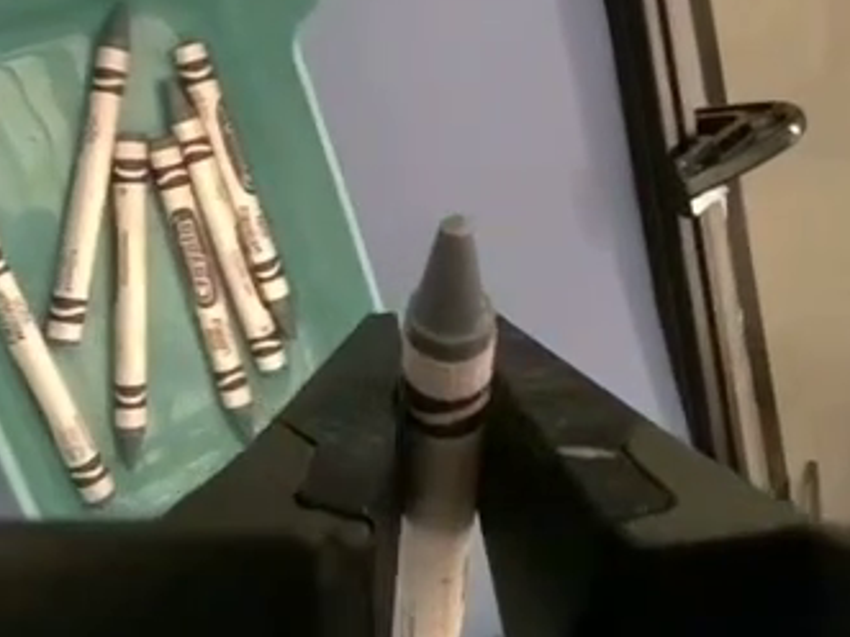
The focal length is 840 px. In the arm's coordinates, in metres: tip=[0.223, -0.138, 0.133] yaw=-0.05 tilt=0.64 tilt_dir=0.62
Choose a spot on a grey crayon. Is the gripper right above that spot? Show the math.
Grey crayon: pixel (440, 407)
Spot straight below the gripper: (139, 290)
Offset right in the picture: about -0.014 m (measured in the arm's xy plane; from this camera angle, the point appears right of the landing spot)
Offset up in the picture: about -0.002 m
Picture right, in the arm's axes = (cos(yaw), sin(yaw)) = (cos(-0.05), sin(-0.05)) = (0.999, -0.050)
Picture up, in the arm's axes = (-sin(yaw), cos(yaw)) = (0.050, 0.999)
Move = offset right * picture right + offset up * picture up = -0.014 * (0.999, -0.050) + (-0.002) * (0.050, 0.999) = (-0.014, -0.001) m
Goal = tip + move = (0.223, -0.138) + (-0.014, -0.001) = (0.209, -0.139) m
Length of the move = sqrt((-0.014)^2 + (-0.001)^2) = 0.014 m
Lined up (within 0.02 m)? 0.014 < 0.02, so yes
